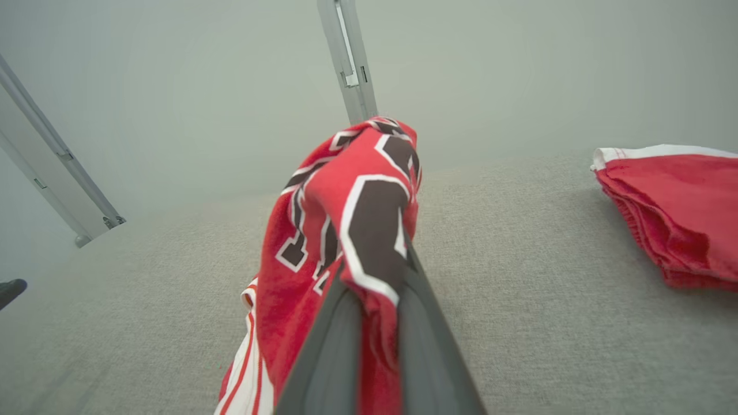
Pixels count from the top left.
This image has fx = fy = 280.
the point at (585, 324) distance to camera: 18.4cm
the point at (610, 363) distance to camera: 16.3cm
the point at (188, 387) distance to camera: 21.7cm
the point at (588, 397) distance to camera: 15.3cm
